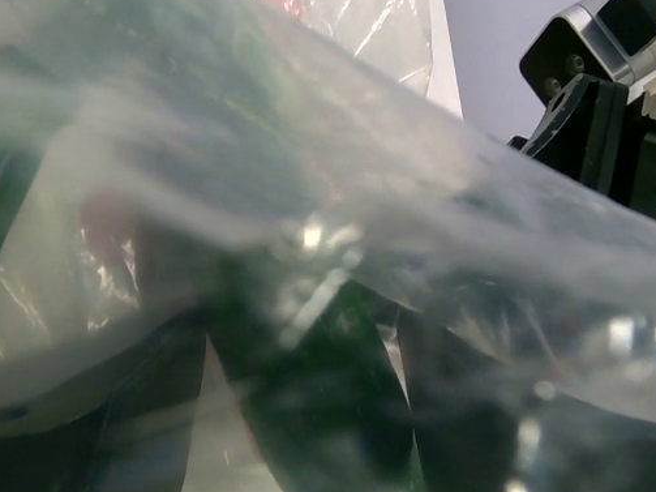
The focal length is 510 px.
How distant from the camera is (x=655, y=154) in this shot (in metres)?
0.19

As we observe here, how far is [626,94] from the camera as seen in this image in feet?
0.67

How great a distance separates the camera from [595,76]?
0.725ft

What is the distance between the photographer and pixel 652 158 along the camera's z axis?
18.7cm

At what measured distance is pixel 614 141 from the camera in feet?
0.63

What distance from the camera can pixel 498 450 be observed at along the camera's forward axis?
7.1 centimetres

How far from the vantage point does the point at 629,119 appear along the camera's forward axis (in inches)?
7.66

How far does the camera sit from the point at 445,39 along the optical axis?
1.775ft

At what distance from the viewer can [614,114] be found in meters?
0.20
